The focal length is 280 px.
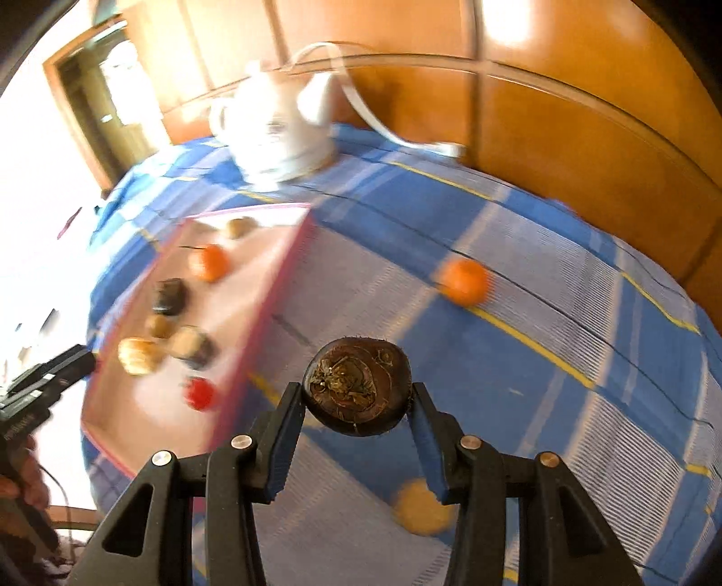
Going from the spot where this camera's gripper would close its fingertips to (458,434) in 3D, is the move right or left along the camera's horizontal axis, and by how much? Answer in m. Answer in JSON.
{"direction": "right", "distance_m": 0.033}

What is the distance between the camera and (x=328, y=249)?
0.269 metres

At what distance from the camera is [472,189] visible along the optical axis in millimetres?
301

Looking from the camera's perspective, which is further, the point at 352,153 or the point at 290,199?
the point at 352,153

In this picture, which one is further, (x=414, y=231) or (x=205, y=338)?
(x=414, y=231)

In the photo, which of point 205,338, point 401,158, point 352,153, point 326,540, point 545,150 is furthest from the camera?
point 352,153

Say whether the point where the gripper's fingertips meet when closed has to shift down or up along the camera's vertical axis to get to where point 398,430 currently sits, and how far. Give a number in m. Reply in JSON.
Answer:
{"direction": "down", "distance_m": 0.041}

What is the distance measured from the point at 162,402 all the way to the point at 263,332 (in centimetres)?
12.3

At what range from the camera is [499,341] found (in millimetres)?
196

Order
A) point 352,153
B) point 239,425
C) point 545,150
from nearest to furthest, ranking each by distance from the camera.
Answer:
point 239,425 < point 545,150 < point 352,153

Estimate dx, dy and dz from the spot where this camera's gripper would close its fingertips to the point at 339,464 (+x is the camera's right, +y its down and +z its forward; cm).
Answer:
(-1.2, 6.2, 3.6)

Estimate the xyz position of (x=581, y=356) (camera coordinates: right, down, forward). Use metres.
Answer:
(0.190, 0.035, 0.174)

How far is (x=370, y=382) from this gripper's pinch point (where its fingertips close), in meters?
0.028

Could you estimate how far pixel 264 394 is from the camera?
0.647ft

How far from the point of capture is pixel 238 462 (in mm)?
66

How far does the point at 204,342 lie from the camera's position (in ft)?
0.661

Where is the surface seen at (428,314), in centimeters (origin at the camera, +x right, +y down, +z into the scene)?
(5.9, 0.0, 21.9)

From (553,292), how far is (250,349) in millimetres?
268

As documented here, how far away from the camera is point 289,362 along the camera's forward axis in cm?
21.0

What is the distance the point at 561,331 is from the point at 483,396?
0.096m

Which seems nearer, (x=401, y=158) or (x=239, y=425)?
(x=239, y=425)

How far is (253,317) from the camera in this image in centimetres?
19.8

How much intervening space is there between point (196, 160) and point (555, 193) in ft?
2.622

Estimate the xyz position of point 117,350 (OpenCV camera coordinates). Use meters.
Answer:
(-0.266, 0.039, 0.224)

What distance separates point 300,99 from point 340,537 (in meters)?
0.447

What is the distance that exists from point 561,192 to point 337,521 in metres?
0.441

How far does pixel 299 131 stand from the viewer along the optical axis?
0.982 feet
